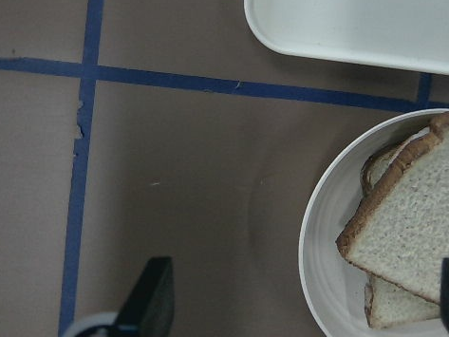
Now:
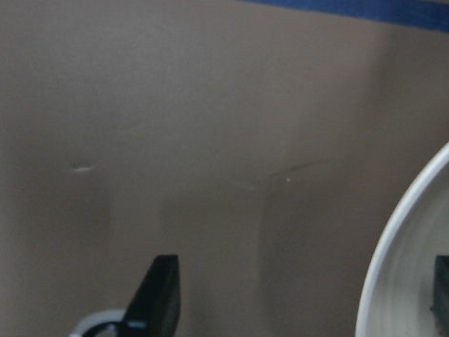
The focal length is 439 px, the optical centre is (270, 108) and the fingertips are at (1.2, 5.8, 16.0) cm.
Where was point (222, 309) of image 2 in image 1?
[229, 257]
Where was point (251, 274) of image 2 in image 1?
[244, 235]
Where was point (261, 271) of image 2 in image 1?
[249, 233]
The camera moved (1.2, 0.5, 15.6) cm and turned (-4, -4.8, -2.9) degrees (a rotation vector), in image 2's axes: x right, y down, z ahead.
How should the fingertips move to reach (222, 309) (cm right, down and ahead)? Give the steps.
Same point in image 1: (229, 257)
Lens distortion: small
Corrected for the turn = (229, 257) rotated by (4, 4.8, 2.9) degrees = (260, 222)
Parallax in y = 222 - 309 = -87 px
Pixels from centre = 222 - 108 = 114 px
Depth = (focal length * move down - pixels from centre * move ahead) / parallax = (439 * 0.5 - 114 * 15.6) / (-87) = (219.5 - 1778.4) / (-87) = -1558.9 / (-87) = 17.9 cm
Right of the camera = (x - centre x) * depth / focal length = (222 - 270) * 17.9 / 439 = -2.0 cm
Down from the camera = (y - centre y) * depth / focal length = (309 - 108) * 17.9 / 439 = 8.2 cm
From the fingertips = (right, down, depth) - fingertips = (-2.0, 8.2, 17.9) - (1.2, 5.8, 16.0) = (-3.2, 2.4, 1.9) cm
Would the fingertips close on that exact spot? no
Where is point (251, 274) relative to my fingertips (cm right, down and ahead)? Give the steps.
Same point in image 1: (244, 235)
Lens distortion: small
Corrected for the turn = (244, 235) rotated by (4, 4.8, 2.9) degrees = (275, 202)
Parallax in y = 202 - 274 = -72 px
Pixels from centre = 202 - 108 = 94 px
Depth = (focal length * move down - pixels from centre * move ahead) / parallax = (439 * 0.5 - 94 * 15.6) / (-72) = (219.5 - 1466.4) / (-72) = -1246.9 / (-72) = 17.3 cm
Right of the camera = (x - centre x) * depth / focal length = (251 - 270) * 17.3 / 439 = -0.7 cm
Down from the camera = (y - centre y) * depth / focal length = (274 - 108) * 17.3 / 439 = 6.5 cm
From the fingertips = (right, down, depth) - fingertips = (-0.7, 6.5, 17.3) - (1.2, 5.8, 16.0) = (-1.9, 0.7, 1.3) cm
Would the fingertips close on that exact spot? maybe
